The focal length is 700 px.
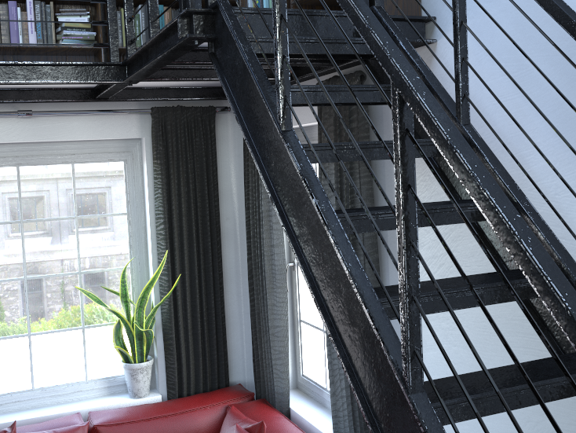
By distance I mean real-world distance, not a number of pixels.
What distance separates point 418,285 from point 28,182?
3.34 meters

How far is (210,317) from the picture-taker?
436 centimetres

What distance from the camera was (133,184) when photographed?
434 cm

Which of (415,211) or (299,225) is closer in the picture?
(415,211)

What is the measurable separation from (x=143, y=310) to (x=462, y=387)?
10.5 ft

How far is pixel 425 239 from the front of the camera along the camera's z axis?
8.99 feet

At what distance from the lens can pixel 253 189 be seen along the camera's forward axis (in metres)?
4.08

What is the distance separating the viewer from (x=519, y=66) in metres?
2.19

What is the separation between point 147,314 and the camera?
444cm

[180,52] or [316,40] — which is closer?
[316,40]

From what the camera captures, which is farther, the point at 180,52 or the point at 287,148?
the point at 180,52

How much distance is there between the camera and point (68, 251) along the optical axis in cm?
423

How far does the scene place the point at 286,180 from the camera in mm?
1810

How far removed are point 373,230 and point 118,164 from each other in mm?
2917

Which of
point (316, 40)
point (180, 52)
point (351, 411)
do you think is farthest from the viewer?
point (351, 411)

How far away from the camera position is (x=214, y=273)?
436cm

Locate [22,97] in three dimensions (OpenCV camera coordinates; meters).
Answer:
(-1.51, -0.67, 3.89)

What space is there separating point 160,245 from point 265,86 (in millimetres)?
2505

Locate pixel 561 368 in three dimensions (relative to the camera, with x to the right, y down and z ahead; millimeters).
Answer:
(380, 211, 987)

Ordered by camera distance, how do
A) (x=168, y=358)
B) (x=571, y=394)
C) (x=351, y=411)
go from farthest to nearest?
(x=168, y=358) → (x=351, y=411) → (x=571, y=394)

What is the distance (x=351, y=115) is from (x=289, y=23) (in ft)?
2.47

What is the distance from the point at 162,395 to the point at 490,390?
3.27 metres

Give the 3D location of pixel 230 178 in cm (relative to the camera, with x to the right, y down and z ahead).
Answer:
(-37, -24, 448)
